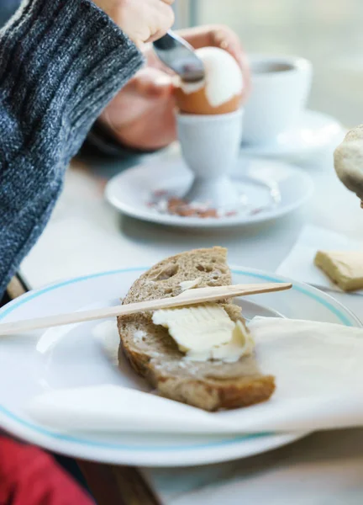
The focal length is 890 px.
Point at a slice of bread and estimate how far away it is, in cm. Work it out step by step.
Pixel: (166, 352)
Opposite edges: (153, 268), (222, 407)
Span in pixels = sqrt((222 - 153)^2 + (407 - 268)^2) = 155 px
Actual span ≈ 7.5 cm
Distance = focal length * actual span / span in pixels = 890 * 7.5 / 155 = 43.1 cm
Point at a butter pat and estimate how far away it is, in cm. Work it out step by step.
Pixel: (206, 332)
Opposite edges: (153, 315), (252, 348)
Span in pixels = sqrt((252 - 153)^2 + (348 - 315)^2) = 104 px
Actual span ≈ 5.1 cm
Distance = focal length * actual span / span in pixels = 890 * 5.1 / 104 = 43.6 cm
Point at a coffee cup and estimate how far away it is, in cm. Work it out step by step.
Pixel: (276, 97)
Opposite edges: (257, 143), (291, 56)
Span in pixels = sqrt((291 - 257)^2 + (143 - 56)^2) = 93 px
Actual span ≈ 7.6 cm
Distance = focal length * actual span / span in pixels = 890 * 7.6 / 93 = 72.7 cm
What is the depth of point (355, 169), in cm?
41.4
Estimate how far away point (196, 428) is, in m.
0.394
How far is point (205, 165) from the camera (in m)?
0.652
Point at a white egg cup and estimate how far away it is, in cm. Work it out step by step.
Pixel: (211, 156)
Opposite edges: (207, 115), (215, 207)
Span in pixels = sqrt((215 - 207)^2 + (207 - 115)^2) = 92 px
Actual span ≈ 6.7 cm
Distance = focal length * actual span / span in pixels = 890 * 6.7 / 92 = 64.8 cm
